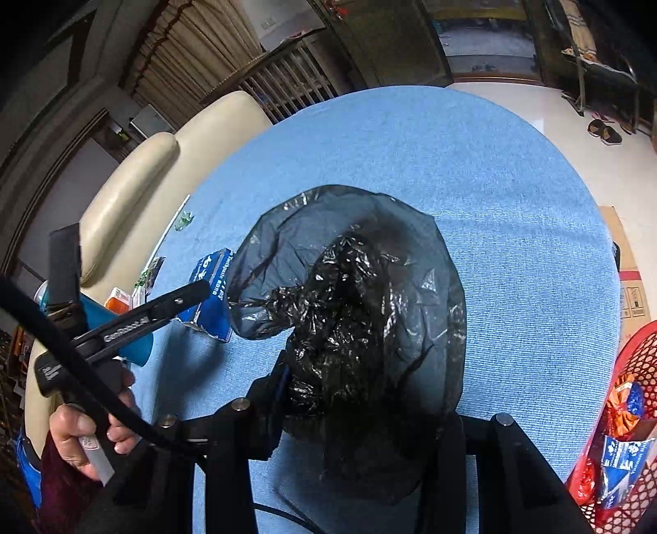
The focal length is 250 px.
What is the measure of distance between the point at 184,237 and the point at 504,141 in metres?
0.559

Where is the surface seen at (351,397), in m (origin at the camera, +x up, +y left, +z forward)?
(-0.037, -0.007, 0.081)

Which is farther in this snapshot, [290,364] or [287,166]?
[287,166]

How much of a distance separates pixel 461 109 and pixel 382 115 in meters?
0.127

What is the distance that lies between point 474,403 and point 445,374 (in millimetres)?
73

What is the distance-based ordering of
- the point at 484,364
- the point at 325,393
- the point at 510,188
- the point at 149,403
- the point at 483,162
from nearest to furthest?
the point at 325,393
the point at 484,364
the point at 510,188
the point at 483,162
the point at 149,403

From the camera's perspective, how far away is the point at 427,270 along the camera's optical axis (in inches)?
3.14

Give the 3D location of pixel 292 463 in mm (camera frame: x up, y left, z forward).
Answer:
(-121, 28, 144)

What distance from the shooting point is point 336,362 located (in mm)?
89

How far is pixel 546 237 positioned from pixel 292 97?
2.259 metres

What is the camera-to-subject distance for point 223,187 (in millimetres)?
476

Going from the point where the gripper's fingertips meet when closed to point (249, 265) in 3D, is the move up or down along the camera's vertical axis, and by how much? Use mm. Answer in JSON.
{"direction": "up", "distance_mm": 46}

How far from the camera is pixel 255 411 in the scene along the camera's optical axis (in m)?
0.077

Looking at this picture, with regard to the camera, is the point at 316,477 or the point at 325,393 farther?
the point at 316,477

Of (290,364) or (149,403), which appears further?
(149,403)

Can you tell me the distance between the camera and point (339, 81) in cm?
147.5

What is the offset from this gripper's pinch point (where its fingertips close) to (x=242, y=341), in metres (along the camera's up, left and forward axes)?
(-0.013, 0.084, 0.092)

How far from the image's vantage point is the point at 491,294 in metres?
0.138

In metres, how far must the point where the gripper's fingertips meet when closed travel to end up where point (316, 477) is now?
0.088

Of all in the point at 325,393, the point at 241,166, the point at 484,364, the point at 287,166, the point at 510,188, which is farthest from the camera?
the point at 241,166

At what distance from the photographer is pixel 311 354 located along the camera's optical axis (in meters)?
0.095

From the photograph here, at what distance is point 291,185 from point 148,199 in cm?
58.7

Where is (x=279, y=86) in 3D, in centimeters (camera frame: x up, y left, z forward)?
(168.9, 44.1, 157.2)

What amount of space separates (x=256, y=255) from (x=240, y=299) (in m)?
0.020

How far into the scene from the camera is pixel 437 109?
0.871ft

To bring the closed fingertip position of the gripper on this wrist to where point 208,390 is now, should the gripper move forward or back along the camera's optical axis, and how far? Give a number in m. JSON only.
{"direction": "forward", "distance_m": 0.085}

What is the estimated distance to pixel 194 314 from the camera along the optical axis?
0.205 m
